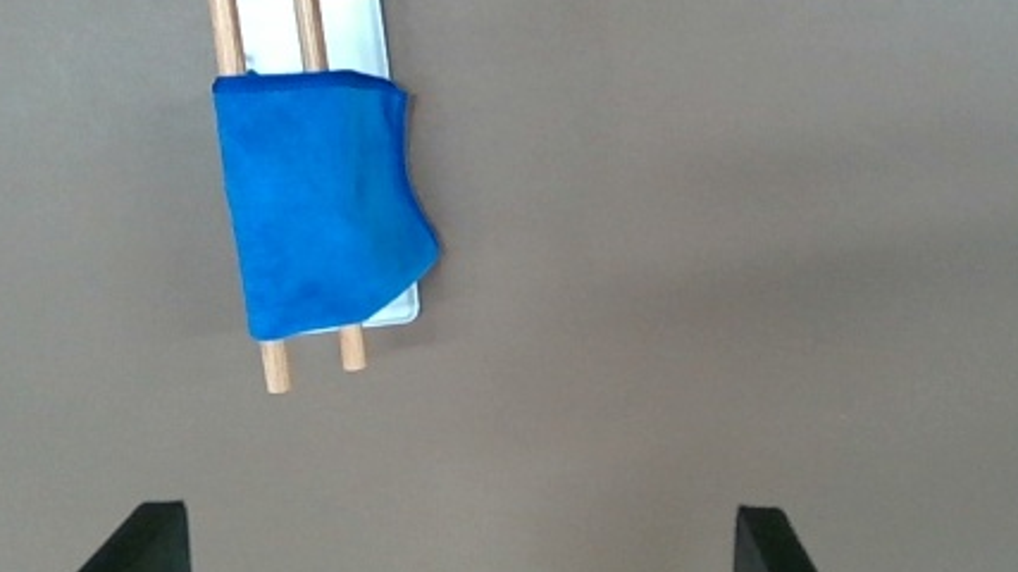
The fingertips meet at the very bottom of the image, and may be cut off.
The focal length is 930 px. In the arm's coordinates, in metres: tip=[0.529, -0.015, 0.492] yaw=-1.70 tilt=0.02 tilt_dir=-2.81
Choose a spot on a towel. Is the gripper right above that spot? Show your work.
Towel: pixel (318, 206)
Where the gripper would land: (501, 228)
Offset right in the image: about -0.105 m
Offset up in the image: about 0.029 m
Image right, in the arm's axes = (cos(yaw), sin(yaw)) = (cos(-1.70), sin(-1.70)) = (-0.129, -0.992)
Image up, in the arm's axes = (-sin(yaw), cos(yaw)) = (0.992, -0.129)
Move = offset right * image right + offset up * image up = -0.105 * (-0.129, -0.992) + 0.029 * (0.992, -0.129) = (0.042, 0.100) m
Goal = tip + move = (0.529, -0.015) + (0.042, 0.100) = (0.571, 0.085) m
Distance to move = sqrt(0.042^2 + 0.100^2) = 0.108 m
Lined up (within 0.02 m)? 0.108 >= 0.02, so no
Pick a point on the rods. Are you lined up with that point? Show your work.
Rods: pixel (277, 358)
Where the gripper would land: (501, 228)
Offset right in the image: about -0.132 m
Offset up in the image: about -0.062 m
Image right, in the arm's axes = (cos(yaw), sin(yaw)) = (cos(-1.70), sin(-1.70)) = (-0.129, -0.992)
Image up, in the arm's axes = (-sin(yaw), cos(yaw)) = (0.992, -0.129)
Move = offset right * image right + offset up * image up = -0.132 * (-0.129, -0.992) + (-0.062) * (0.992, -0.129) = (-0.044, 0.139) m
Goal = tip + move = (0.529, -0.015) + (-0.044, 0.139) = (0.485, 0.124) m
Distance to move = sqrt((-0.044)^2 + 0.139^2) = 0.146 m
Lined up (within 0.02 m)? 0.146 >= 0.02, so no
